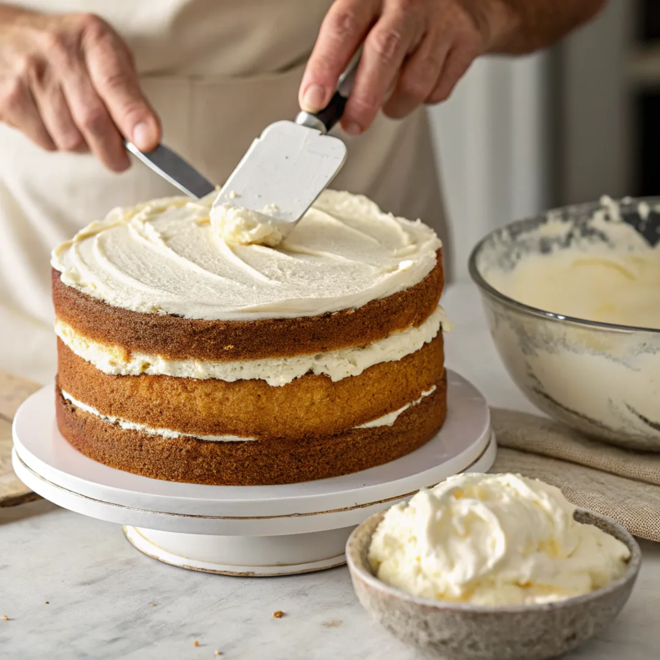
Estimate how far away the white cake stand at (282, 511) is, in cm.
95.5
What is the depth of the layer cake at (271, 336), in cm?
96.2
